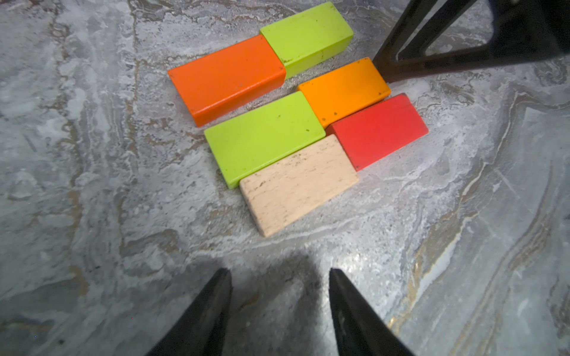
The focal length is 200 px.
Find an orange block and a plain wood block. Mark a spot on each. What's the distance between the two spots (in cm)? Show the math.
Orange block: at (232, 76), depth ≈ 10.7 cm
Plain wood block: at (311, 176), depth ≈ 10.1 cm
Gap across the image ≈ 6.5 cm
Depth gap = 10.7 − 10.1 = 0.6 cm
Distance = √(gap across the image² + depth gap²) = √(6.5² + 0.6²) = 6.5 cm
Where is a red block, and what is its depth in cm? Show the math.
Pixel: (389, 125)
Edges: (365, 109), (389, 153)
Size in the image = √((389 − 365)² + (153 − 109)²) = 50 px
Physical size ≈ 2.7 cm
Depth = focal length × physical size ÷ size in the image = 200 × 2.7 ÷ 50 = 10.8 cm
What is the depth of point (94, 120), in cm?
10.0
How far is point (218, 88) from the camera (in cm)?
10.4
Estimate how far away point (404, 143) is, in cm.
11.4
